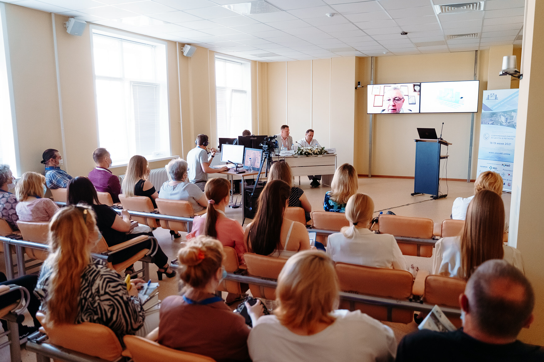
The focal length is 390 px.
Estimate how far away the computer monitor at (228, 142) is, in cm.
766.0
